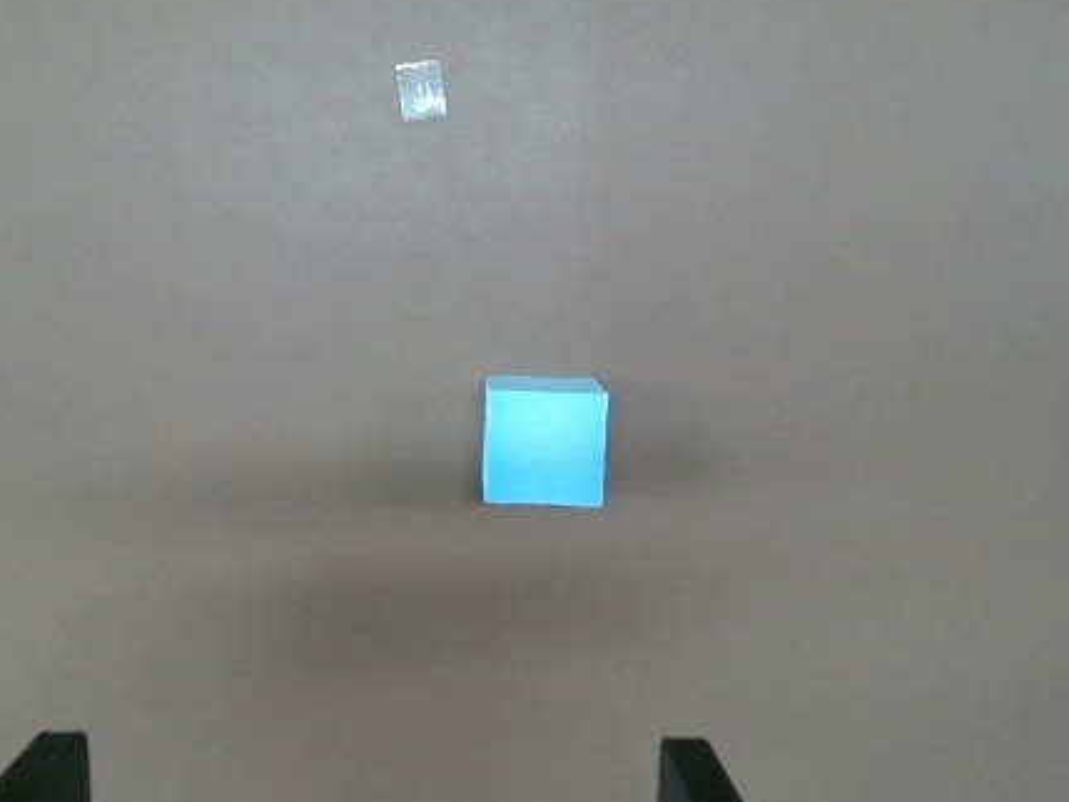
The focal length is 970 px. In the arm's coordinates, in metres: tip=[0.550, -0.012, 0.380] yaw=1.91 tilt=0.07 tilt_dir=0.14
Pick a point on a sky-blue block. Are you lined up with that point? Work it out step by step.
Sky-blue block: at (544, 449)
Where the gripper would land: (431, 390)
Error right in the image: about 0.059 m
Error up in the image: about -0.024 m
Image right, in the arm's axes = (cos(yaw), sin(yaw)) = (cos(1.91), sin(1.91)) = (-0.333, 0.943)
Image up, in the arm's axes = (-sin(yaw), cos(yaw)) = (-0.943, -0.333)
Move = error right * image right + error up * image up = 0.059 * (-0.333, 0.943) + (-0.024) * (-0.943, -0.333) = (0.003, 0.064) m
Goal = tip + move = (0.550, -0.012) + (0.003, 0.064) = (0.553, 0.052) m
Distance to move = sqrt(0.003^2 + 0.064^2) = 0.064 m
Lined up (within 0.02 m)? 0.064 >= 0.02, so no
